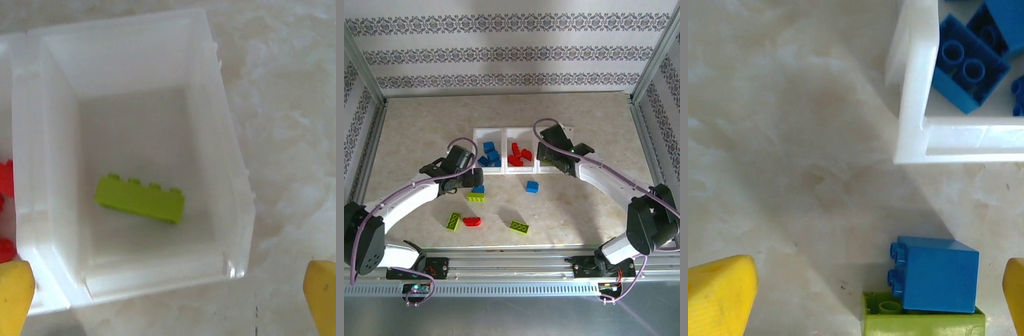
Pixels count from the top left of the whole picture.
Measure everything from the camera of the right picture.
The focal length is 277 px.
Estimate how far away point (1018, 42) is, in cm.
15.1
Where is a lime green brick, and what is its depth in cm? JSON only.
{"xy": [924, 323], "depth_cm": 13.9}
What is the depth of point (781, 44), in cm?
17.1
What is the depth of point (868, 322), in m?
0.14
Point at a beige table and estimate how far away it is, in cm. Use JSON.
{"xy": [763, 140], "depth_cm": 16.7}
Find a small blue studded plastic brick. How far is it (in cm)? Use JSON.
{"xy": [938, 273], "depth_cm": 14.2}
